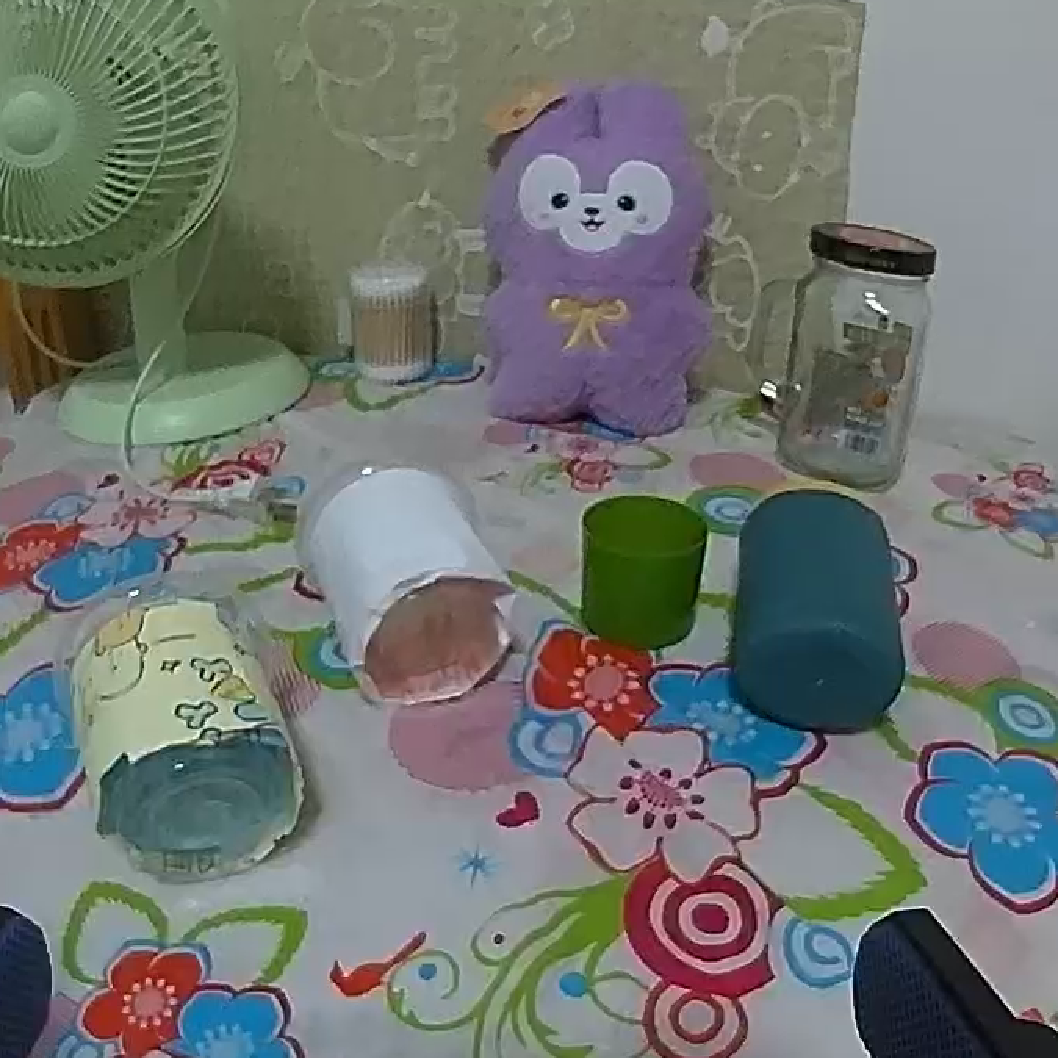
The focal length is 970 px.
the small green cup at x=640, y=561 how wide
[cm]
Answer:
around 4.8 centimeters
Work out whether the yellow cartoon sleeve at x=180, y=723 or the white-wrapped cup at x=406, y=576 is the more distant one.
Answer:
the white-wrapped cup
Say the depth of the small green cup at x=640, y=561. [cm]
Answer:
around 36.6 centimeters
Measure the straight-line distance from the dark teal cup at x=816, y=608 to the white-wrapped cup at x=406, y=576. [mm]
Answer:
around 144 millimeters
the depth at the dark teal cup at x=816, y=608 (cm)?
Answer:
around 32.4 centimeters
